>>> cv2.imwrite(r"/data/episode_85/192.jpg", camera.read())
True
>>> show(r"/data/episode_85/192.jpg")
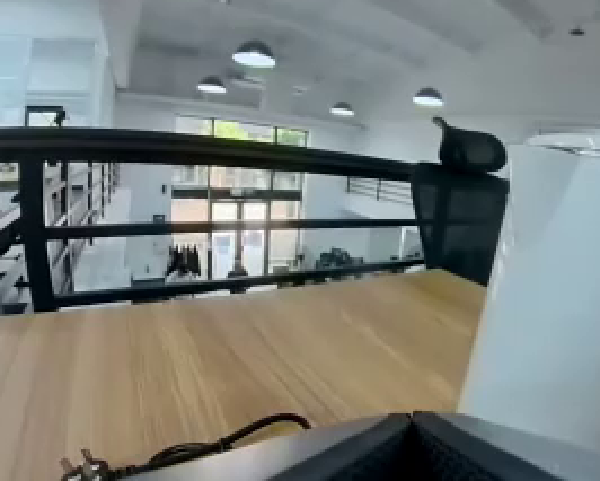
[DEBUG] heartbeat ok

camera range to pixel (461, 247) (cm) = 102
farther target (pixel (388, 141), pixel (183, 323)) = pixel (388, 141)
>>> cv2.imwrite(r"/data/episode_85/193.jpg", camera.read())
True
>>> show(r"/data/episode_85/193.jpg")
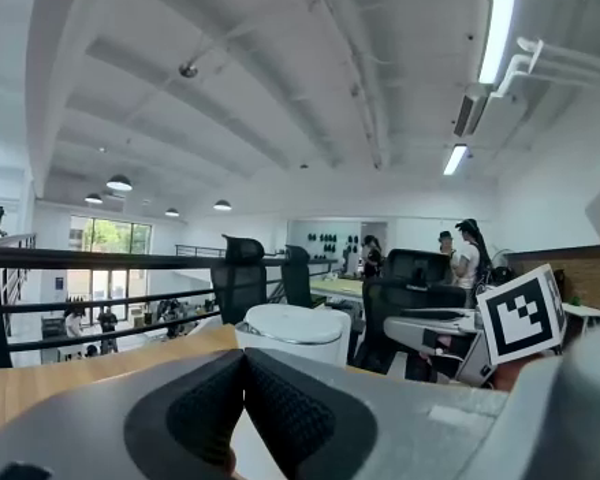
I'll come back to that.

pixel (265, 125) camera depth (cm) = 407
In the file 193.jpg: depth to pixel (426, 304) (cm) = 98
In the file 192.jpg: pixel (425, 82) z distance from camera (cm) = 606
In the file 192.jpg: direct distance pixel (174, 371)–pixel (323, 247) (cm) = 765
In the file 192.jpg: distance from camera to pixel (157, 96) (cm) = 659
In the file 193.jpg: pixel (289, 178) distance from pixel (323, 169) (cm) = 104
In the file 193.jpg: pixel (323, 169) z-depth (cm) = 584
